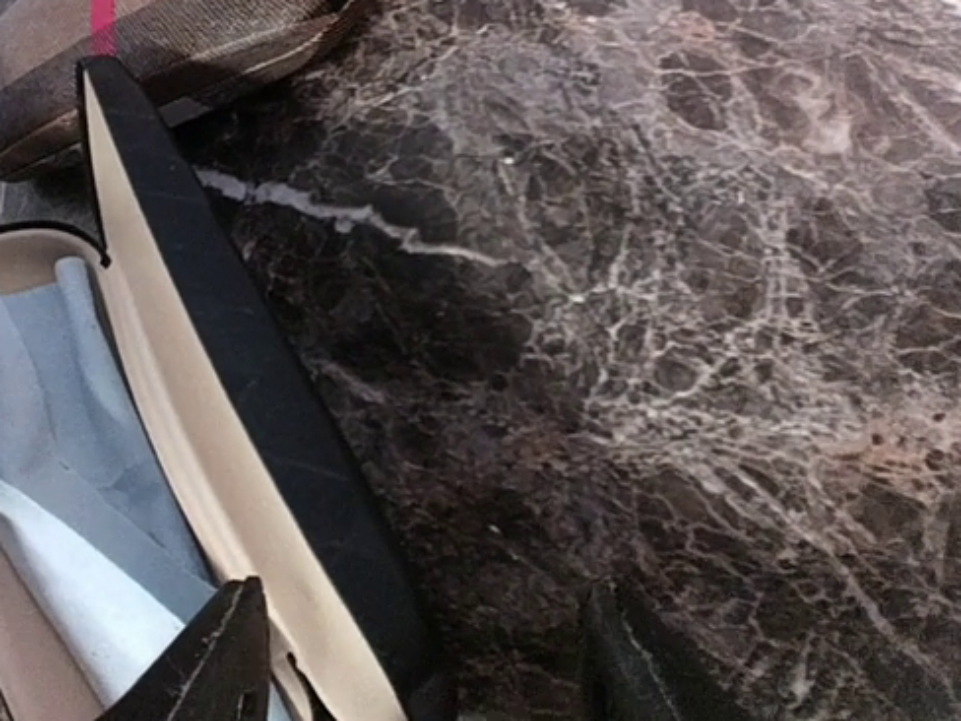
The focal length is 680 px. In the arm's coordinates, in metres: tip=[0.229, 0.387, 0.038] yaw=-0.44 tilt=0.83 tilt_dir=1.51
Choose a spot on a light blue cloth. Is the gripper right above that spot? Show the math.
Light blue cloth: at (30, 416)
Going straight down, the gripper lands at: (423, 614)
Gap right in the picture ≈ -0.100 m
Gap up in the picture ≈ 0.031 m
Picture right, in the arm's axes = (cos(yaw), sin(yaw)) = (cos(-0.44), sin(-0.44)) = (0.905, -0.426)
Picture up, in the arm's axes = (-sin(yaw), cos(yaw)) = (0.426, 0.905)
Move = gap right × picture right + gap up × picture up = -0.100 × (0.905, -0.426) + 0.031 × (0.426, 0.905) = (-0.077, 0.071) m
Goal = tip + move = (0.229, 0.387) + (-0.077, 0.071) = (0.152, 0.458) m
Length of the move = √((-0.077)² + 0.071²) = 0.105 m
Lined up (within 0.02 m)? 0.105 ≥ 0.02, so no
